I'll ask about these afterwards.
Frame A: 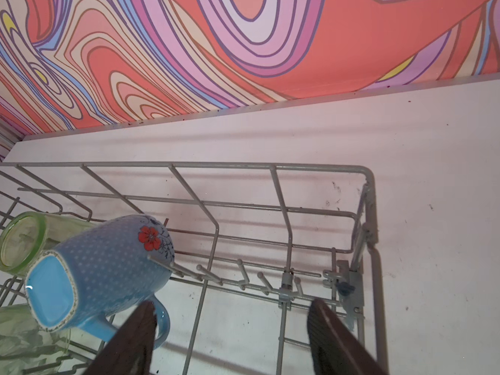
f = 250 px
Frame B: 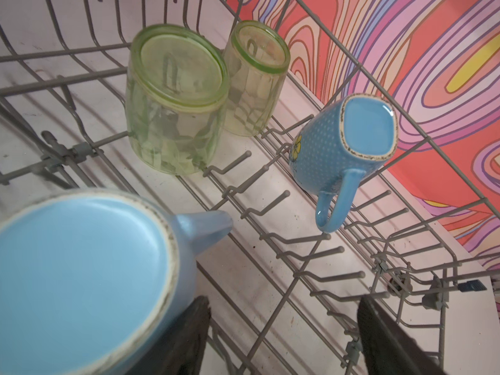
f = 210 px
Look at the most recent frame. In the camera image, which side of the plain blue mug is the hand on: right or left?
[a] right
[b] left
b
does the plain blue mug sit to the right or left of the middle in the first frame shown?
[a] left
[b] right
a
